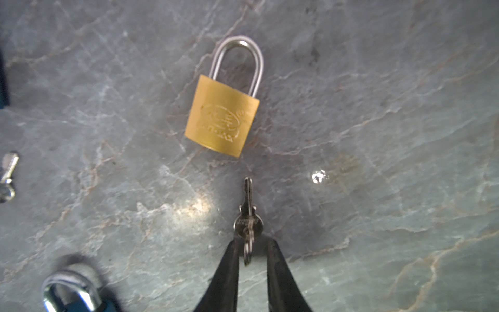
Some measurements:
Q1. Ranking the objects by how close they appear to the image's bottom edge, closest first, does the small silver key @ (248,224) rank above the blue padlock @ (70,278)?
A1. no

Q2. Wiping the photo from its left edge toward its right edge, which gets reached sooner, the small silver key @ (248,224) or the blue padlock @ (70,278)?
A2. the blue padlock

Q3. To push the small silver key @ (248,224) closer to the blue padlock @ (70,278), which way in the camera image should the gripper shove it, right or left?
A3. left

Q4. In image coordinates where y increases downward, which object has the smaller y value: the small silver key @ (248,224) or the brass padlock @ (224,108)?
A4. the brass padlock

